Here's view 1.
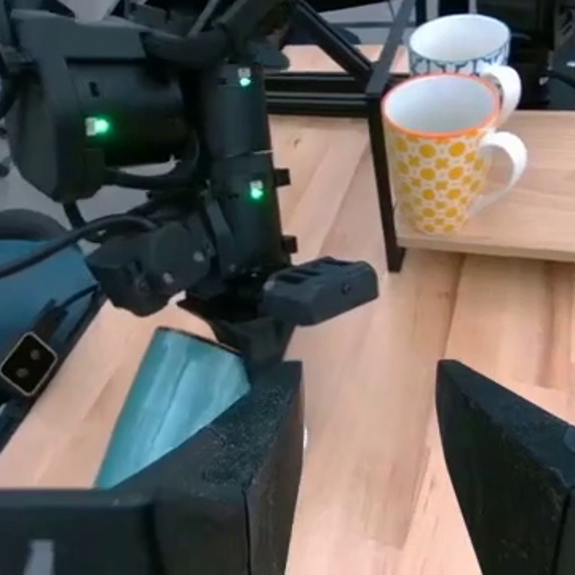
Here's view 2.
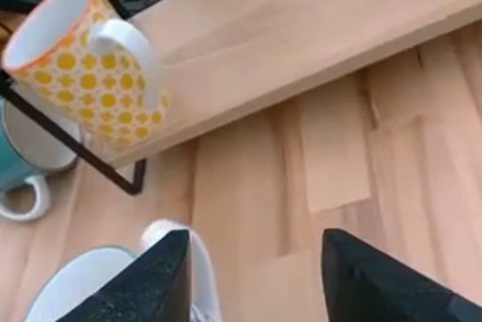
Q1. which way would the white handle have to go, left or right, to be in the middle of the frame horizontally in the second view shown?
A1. Right

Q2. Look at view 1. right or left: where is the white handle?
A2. Right

